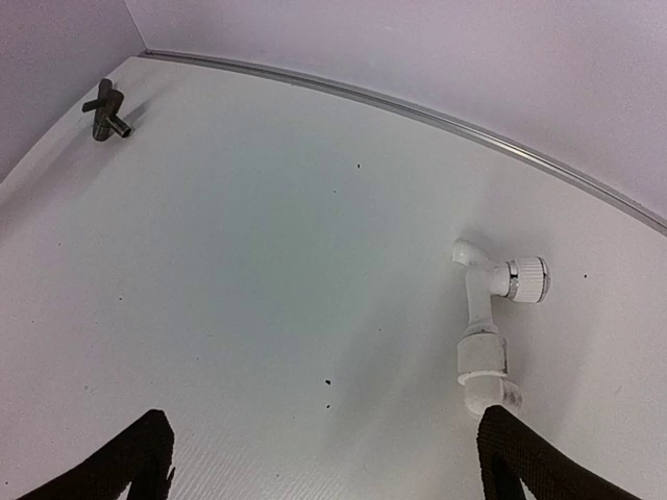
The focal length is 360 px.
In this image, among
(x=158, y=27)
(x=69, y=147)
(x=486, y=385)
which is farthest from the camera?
(x=158, y=27)

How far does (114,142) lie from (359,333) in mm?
474

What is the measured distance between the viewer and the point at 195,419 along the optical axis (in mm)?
266

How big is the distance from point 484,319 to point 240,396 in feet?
0.665

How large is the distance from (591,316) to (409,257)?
0.599ft

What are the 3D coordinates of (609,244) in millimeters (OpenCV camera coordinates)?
(291, -7, 290)

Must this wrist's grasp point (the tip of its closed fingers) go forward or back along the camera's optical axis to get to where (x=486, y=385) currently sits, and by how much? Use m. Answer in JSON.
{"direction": "forward", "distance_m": 0.120}

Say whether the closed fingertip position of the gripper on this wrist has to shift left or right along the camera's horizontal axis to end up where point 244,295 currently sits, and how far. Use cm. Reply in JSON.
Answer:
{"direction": "left", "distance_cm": 7.6}

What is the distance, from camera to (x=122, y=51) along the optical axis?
2.115 feet

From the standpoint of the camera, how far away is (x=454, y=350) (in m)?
0.269

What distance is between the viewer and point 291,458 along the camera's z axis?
0.798 feet

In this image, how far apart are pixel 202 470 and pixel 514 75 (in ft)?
1.601

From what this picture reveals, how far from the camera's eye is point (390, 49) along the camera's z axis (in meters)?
0.393

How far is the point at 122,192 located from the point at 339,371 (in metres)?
0.357

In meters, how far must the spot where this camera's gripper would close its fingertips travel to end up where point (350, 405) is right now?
0.180

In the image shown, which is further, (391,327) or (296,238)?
(296,238)

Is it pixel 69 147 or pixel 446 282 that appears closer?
pixel 446 282

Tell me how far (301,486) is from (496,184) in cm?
33.6

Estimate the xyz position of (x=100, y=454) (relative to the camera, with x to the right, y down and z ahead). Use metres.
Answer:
(-0.053, 0.048, 0.064)

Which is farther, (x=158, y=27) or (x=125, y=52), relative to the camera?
(x=125, y=52)

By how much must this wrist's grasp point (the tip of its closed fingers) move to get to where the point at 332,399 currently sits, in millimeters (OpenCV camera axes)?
(3, 65, 170)

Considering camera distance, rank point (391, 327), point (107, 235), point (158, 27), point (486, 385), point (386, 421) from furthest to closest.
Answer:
1. point (158, 27)
2. point (107, 235)
3. point (391, 327)
4. point (386, 421)
5. point (486, 385)

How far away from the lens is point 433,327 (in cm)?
28.1

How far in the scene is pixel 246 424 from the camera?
0.856 ft

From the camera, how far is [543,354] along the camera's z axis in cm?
25.4

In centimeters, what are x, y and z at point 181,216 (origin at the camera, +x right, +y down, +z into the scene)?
(-16.1, -3.9, 37.9)

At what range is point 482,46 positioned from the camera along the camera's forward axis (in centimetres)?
32.1
